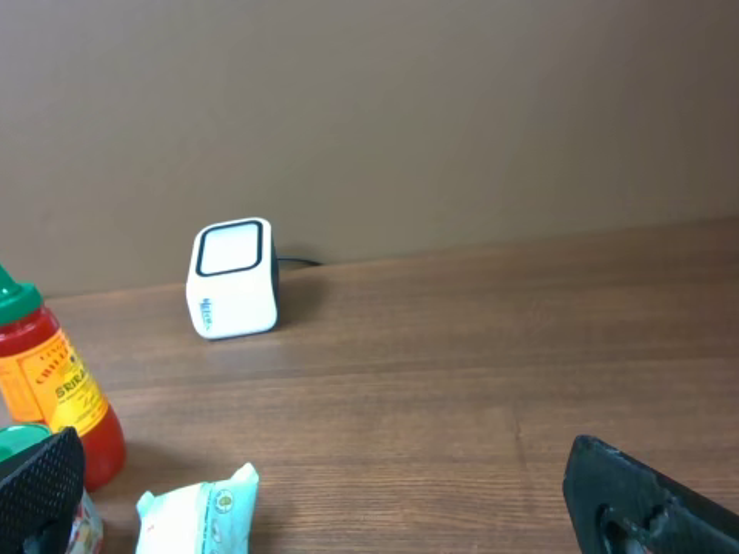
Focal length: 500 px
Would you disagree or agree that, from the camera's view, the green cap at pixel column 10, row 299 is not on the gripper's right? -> Agree
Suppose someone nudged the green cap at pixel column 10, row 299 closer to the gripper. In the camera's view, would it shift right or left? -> Right
